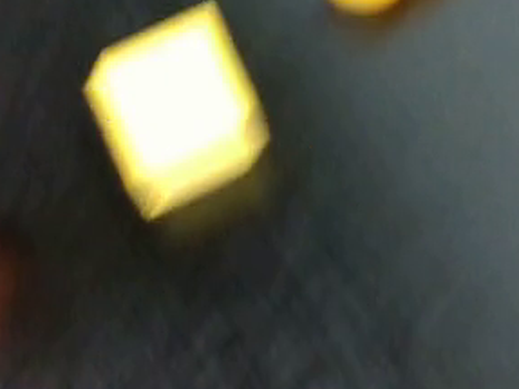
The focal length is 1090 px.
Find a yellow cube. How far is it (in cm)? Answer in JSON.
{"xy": [169, 91], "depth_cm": 33.7}
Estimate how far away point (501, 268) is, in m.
0.343
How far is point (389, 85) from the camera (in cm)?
36.1
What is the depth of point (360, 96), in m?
0.359
